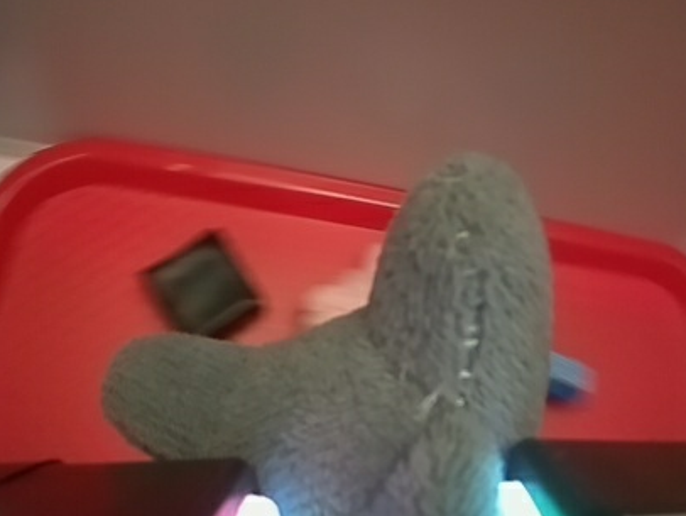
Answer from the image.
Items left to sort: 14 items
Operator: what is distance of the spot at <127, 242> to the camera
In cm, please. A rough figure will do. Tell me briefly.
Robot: That's 28 centimetres.
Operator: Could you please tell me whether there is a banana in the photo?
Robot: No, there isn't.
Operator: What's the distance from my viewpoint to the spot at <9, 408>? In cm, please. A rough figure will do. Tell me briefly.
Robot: Roughly 25 centimetres from the viewpoint.
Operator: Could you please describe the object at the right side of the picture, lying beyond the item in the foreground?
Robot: It is a small, blurry blue object that looks like a block.
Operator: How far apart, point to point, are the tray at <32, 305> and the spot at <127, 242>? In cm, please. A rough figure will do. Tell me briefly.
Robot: The distance is about 5 centimetres.
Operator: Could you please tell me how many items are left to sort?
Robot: There are 14 items left to sort.
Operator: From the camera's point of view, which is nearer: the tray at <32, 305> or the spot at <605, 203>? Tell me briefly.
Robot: The nearer one is the tray at <32, 305>.
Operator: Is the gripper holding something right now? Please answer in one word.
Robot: Yes
